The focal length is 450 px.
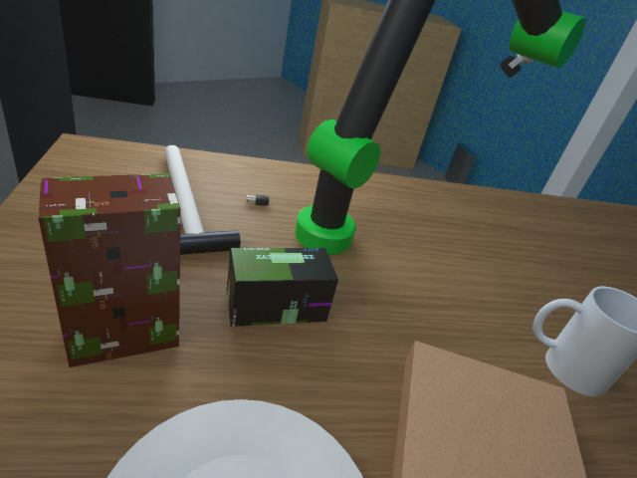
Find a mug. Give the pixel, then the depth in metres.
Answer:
[592,340], 0.495 metres

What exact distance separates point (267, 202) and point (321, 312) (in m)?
0.25

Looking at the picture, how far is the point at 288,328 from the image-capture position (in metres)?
0.52

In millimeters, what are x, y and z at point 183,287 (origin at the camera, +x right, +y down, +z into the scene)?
(-163, 58, 545)

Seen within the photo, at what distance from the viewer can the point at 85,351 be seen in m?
0.42

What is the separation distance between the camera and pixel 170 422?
390 millimetres

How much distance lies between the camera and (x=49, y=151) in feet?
2.41

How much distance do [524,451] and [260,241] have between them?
1.335ft

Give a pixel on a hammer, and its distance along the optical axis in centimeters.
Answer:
[190, 216], 62.0 centimeters

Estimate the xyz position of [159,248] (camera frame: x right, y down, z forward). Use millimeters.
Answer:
(-137, 8, 389)

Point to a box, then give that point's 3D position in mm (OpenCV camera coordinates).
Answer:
[112,263], at (-173, 21, 379)

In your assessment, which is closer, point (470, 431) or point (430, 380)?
point (470, 431)

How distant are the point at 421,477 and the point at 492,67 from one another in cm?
255.2

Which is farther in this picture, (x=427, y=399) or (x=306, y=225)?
(x=306, y=225)

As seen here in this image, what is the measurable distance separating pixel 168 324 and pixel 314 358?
159 millimetres

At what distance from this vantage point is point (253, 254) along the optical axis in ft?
1.67

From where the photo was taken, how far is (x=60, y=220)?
33.8cm

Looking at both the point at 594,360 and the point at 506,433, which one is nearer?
the point at 506,433

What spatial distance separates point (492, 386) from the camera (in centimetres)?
46.3

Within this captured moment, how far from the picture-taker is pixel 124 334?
0.43 metres
